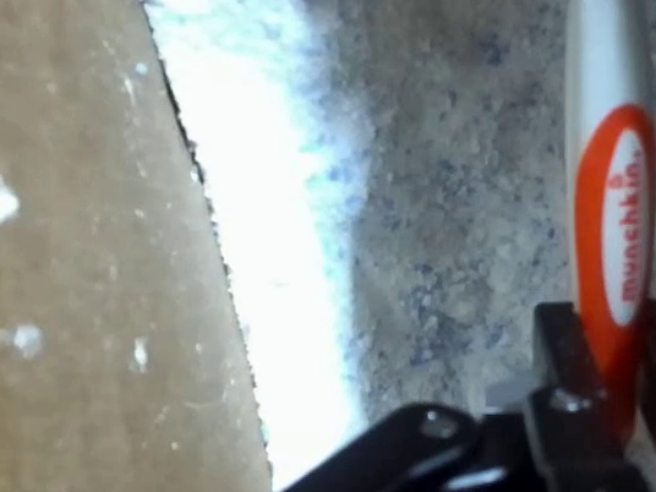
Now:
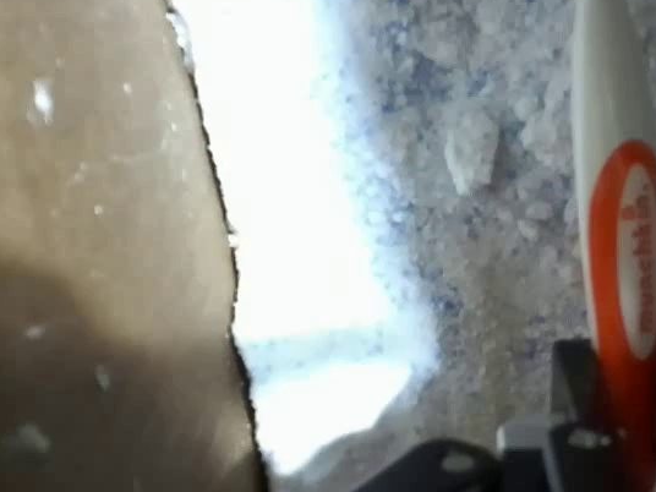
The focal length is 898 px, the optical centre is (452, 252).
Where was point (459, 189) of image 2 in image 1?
hidden
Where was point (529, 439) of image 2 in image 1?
on the gripper
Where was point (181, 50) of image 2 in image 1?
[238, 317]
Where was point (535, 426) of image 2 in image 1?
on the gripper
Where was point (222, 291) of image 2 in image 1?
out of view
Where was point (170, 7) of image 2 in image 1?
[231, 282]
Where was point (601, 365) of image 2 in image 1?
on the gripper
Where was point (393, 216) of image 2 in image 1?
hidden
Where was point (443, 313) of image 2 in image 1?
out of view
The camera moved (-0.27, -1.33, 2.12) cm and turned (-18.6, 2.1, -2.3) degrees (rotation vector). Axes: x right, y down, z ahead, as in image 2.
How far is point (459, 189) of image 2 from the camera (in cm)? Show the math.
In image 1: hidden, so can't triangulate
Depth ≈ 19.8 cm
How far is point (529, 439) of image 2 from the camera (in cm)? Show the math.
In image 1: it moves with the camera, so can't triangulate
Depth ≈ 12.8 cm
